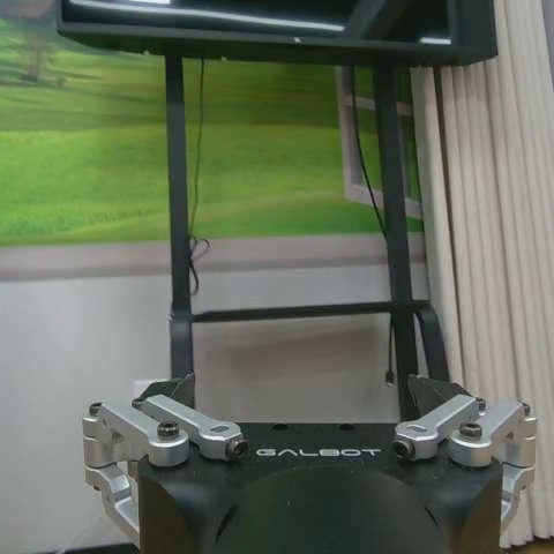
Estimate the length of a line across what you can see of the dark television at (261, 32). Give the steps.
True size ≈ 94.3 cm
Edges: (60, 32), (494, 32)
Size in the image = 494 - 60 = 434 px
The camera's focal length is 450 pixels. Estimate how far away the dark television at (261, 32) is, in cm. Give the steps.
Distance from the camera = focal length * true size / size in the image = 450 * 94.3 / 434 = 97.8 cm
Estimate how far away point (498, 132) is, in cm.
112.1
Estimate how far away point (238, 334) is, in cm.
112.7
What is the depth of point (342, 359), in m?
1.16
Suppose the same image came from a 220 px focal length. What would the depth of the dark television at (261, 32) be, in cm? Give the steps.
Distance from the camera = focal length * true size / size in the image = 220 * 94.3 / 434 = 47.8 cm
